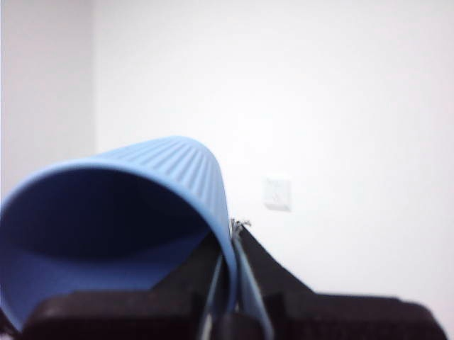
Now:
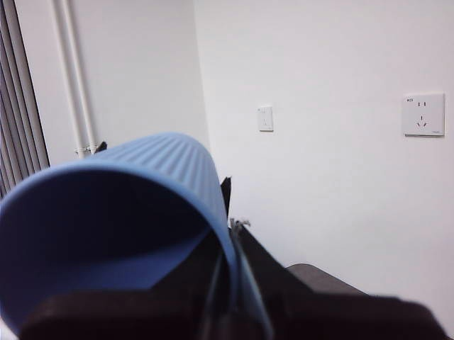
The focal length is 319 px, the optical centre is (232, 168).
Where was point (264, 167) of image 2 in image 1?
hidden
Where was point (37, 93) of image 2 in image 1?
out of view
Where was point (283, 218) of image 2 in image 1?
hidden
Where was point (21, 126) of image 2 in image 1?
out of view
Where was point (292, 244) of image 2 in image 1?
hidden
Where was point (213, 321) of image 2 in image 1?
on the gripper
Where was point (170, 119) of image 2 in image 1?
hidden
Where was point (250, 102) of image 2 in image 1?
hidden
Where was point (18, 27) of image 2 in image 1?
out of view
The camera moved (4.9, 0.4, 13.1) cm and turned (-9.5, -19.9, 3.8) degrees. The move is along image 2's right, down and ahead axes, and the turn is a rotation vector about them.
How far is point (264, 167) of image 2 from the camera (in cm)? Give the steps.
In image 1: hidden, so can't triangulate
Depth by eye ≈ 112.6 cm
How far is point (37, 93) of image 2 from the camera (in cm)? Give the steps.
In image 1: out of view, so can't triangulate
Depth by eye ≈ 126.3 cm
